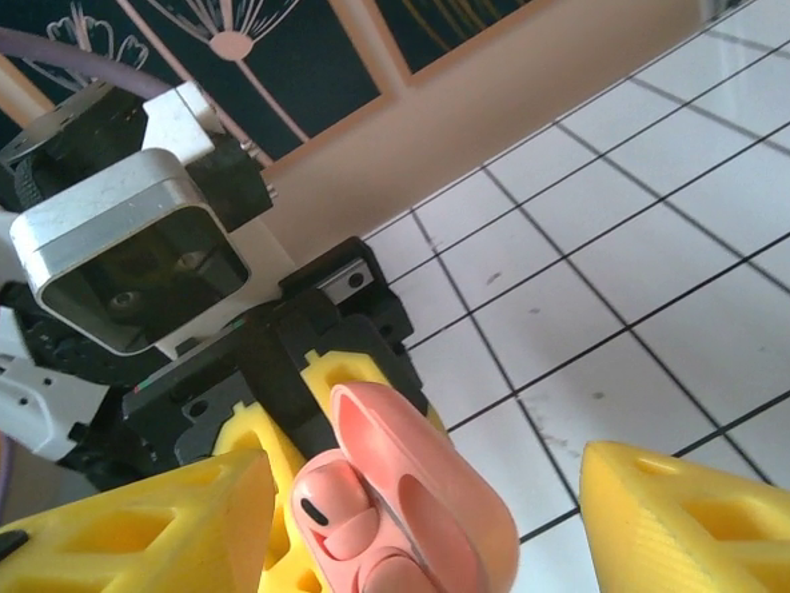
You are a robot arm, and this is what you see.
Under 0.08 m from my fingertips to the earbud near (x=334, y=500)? Yes.
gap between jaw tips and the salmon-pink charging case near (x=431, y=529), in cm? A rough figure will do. ~2 cm.
